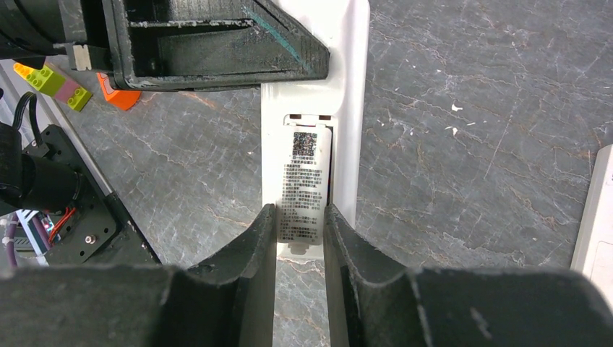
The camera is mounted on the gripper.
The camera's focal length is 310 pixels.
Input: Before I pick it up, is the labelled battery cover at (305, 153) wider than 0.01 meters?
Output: yes
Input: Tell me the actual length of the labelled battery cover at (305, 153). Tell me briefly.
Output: Around 0.059 meters long.
